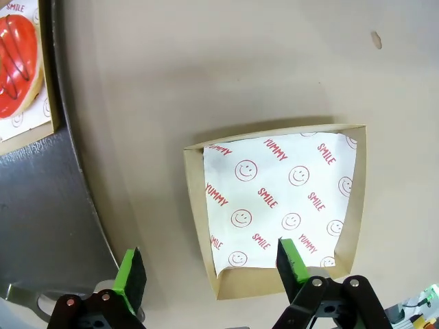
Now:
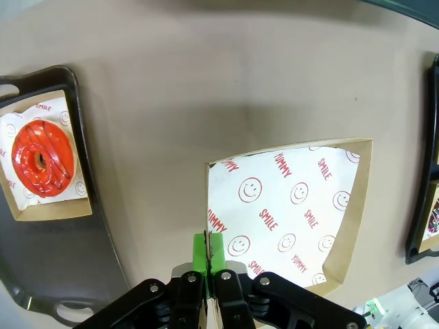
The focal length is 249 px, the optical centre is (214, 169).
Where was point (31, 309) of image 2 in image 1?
[10, 299]
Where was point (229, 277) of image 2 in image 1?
on the gripper
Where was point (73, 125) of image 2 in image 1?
[44, 14]
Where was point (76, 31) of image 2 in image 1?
out of view
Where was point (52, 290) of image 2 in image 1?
[30, 273]
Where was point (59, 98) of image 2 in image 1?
out of view
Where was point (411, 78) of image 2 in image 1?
out of view
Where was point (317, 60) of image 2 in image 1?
out of view
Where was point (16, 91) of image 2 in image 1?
out of view
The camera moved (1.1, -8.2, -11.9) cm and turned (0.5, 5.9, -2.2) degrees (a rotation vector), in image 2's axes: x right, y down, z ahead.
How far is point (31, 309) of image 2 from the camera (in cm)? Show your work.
Match in image 1: (10, 299)
Lens distortion: too large to triangulate
Depth by eye ≈ 34.1 cm
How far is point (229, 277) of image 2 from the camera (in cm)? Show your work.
Match in image 1: it moves with the camera, so can't triangulate
Depth by eye ≈ 10.3 cm
